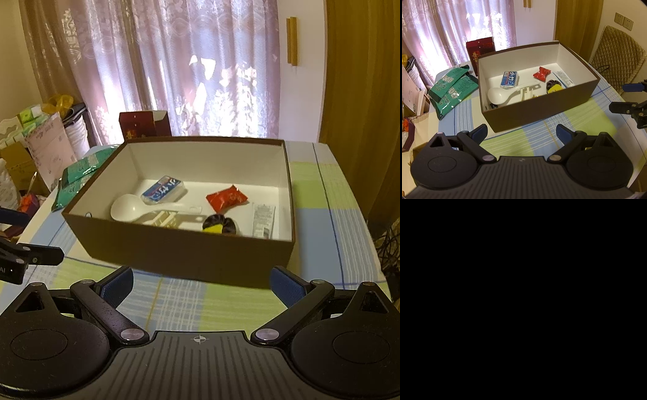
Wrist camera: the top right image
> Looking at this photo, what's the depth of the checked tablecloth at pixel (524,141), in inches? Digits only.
11.9
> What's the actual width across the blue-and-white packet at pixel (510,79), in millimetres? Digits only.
58
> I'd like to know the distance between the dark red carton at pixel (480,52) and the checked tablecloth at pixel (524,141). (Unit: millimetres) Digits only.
346
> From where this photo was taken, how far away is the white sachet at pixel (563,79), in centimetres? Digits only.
43.9
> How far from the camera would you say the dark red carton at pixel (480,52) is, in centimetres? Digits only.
38.7
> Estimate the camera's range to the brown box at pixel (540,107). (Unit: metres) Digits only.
0.279
